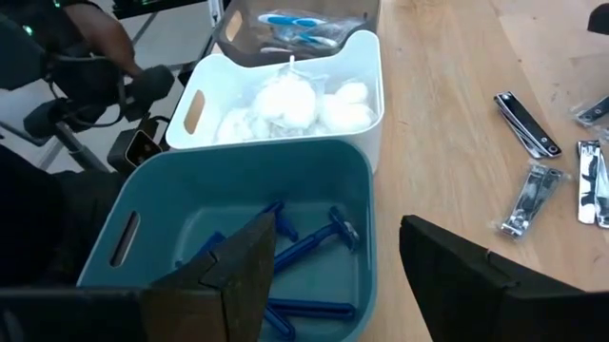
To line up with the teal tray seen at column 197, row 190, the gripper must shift left.
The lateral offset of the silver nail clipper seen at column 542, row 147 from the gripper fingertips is 7.9 inches right.
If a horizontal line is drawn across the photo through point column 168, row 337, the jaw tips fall above it.
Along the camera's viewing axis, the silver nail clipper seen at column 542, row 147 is 10.7 inches out.
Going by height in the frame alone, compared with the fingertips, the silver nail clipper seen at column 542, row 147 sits higher.
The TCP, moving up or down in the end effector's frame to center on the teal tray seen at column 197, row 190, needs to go 2.6 inches down.
